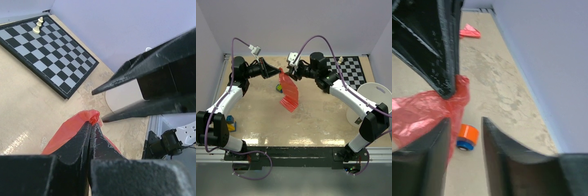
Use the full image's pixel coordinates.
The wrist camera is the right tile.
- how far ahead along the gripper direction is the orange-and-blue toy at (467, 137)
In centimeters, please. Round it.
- 10 cm.
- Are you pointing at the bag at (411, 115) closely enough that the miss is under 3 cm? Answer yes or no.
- No.
